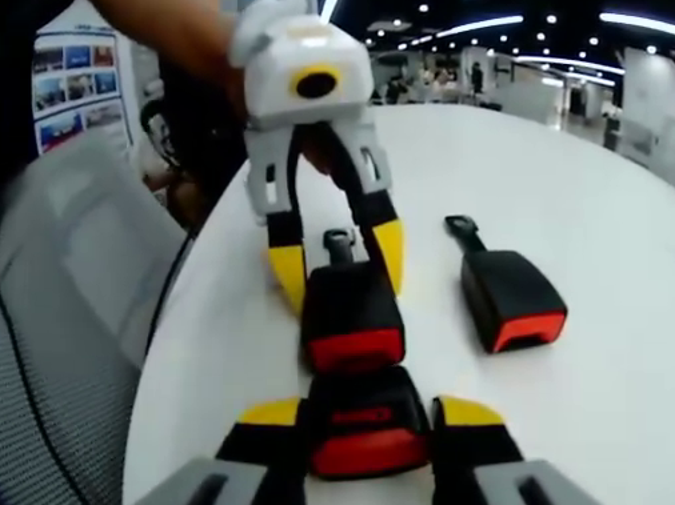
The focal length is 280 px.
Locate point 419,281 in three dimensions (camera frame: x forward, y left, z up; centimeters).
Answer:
(19.6, -5.9, -2.1)

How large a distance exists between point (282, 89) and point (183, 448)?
0.202 meters

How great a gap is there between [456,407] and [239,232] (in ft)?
0.907

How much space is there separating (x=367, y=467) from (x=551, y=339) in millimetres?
124

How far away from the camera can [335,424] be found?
92 mm

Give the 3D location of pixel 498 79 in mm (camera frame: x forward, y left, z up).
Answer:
(4119, -3040, 3548)

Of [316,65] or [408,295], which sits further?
[408,295]

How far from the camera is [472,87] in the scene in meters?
4.206

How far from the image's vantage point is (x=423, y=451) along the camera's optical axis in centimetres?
8.1

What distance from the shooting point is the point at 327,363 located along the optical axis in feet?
0.413

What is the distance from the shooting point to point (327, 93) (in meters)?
0.142

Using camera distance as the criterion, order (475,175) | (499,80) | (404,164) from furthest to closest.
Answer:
(499,80) → (404,164) → (475,175)

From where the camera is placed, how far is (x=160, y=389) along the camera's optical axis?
0.142 m

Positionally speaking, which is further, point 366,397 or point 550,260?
point 550,260

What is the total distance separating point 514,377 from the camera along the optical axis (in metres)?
0.119

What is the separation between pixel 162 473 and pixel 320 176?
41.1 centimetres

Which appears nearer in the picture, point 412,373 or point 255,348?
point 412,373

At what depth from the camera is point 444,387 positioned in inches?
4.92

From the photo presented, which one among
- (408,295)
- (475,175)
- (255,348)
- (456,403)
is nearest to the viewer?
(456,403)

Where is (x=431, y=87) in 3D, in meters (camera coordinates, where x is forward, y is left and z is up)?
(4.411, -1.667, 3.151)

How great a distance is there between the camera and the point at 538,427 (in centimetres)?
9.2

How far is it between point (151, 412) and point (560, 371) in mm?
250

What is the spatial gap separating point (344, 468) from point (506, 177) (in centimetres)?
42.2
